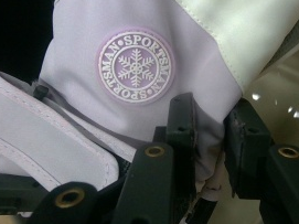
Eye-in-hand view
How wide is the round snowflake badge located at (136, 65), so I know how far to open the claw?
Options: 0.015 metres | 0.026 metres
0.026 metres
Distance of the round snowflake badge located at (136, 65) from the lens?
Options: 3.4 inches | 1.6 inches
3.4 inches
